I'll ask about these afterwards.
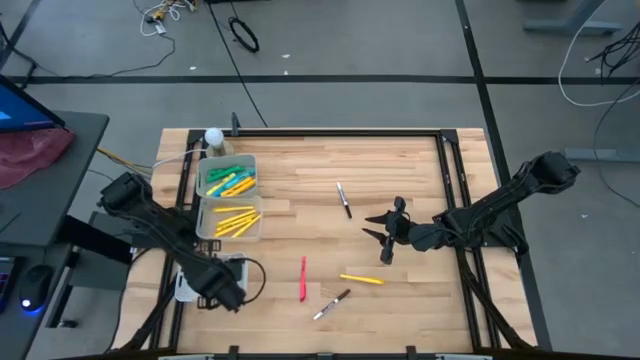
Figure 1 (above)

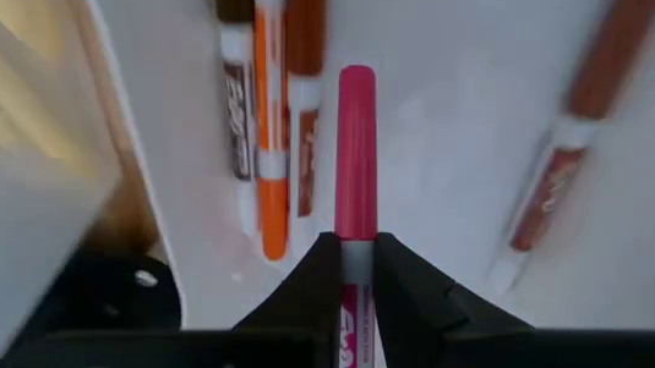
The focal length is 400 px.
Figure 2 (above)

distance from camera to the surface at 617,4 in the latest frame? 0.119m
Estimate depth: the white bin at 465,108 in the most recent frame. 0.147m
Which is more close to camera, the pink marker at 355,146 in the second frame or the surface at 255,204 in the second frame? the pink marker at 355,146 in the second frame
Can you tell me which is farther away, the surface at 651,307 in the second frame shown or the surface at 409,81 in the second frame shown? the surface at 651,307 in the second frame shown
